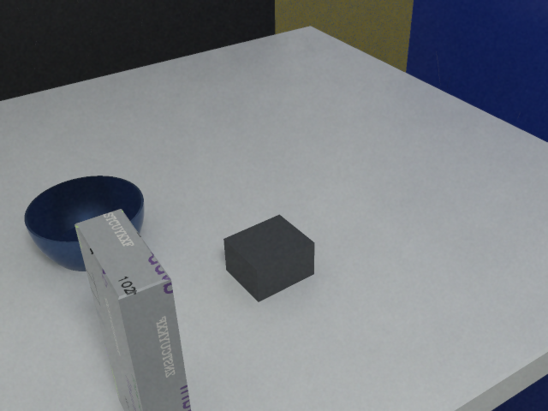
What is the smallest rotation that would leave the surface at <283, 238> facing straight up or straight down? around 0 degrees
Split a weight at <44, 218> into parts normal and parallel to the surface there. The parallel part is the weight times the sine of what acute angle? around 72 degrees
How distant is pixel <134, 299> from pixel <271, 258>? around 174 millimeters
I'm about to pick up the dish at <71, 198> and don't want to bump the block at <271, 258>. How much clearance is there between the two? around 64 millimeters
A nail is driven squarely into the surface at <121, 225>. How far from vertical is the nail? around 0 degrees
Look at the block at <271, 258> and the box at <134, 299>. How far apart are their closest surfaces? around 89 millimeters
